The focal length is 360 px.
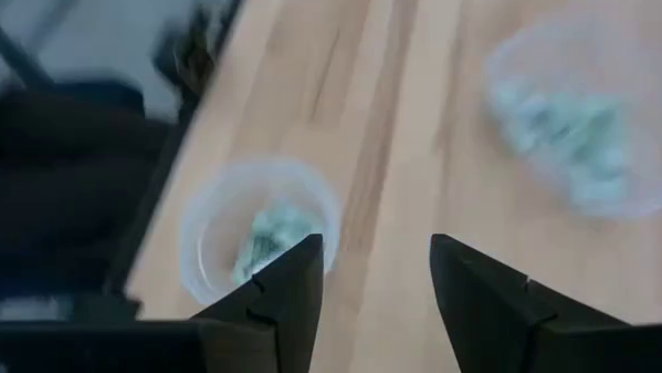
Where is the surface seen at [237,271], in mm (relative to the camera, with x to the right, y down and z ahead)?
(-70, 63, 267)

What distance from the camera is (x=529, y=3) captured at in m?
0.316

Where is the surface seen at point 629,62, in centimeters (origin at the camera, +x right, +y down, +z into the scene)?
(24.0, -10.0, 27.8)

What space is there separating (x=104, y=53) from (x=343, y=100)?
1739 millimetres

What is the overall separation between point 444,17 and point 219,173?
249mm

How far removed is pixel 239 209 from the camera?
0.946 ft

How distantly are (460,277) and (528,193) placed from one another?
20.7 centimetres

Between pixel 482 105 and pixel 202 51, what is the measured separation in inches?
9.84

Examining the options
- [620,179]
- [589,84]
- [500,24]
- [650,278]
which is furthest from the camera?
[500,24]

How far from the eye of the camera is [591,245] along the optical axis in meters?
0.234

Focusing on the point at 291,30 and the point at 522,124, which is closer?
the point at 522,124

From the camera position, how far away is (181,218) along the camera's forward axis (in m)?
0.298

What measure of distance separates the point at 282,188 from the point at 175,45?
0.151 meters

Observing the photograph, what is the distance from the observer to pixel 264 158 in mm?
305

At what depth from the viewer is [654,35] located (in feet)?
0.928

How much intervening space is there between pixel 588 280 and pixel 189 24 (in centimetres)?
36.3

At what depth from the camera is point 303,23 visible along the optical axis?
35.5cm

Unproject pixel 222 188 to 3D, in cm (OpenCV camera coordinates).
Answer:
(-9.0, 0.2, 30.0)

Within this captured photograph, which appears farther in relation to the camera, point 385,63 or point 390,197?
point 385,63

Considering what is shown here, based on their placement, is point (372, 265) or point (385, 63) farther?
point (385, 63)

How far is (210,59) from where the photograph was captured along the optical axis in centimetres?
33.8

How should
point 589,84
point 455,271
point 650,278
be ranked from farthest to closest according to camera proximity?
point 589,84 → point 650,278 → point 455,271

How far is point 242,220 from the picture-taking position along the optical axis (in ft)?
0.925
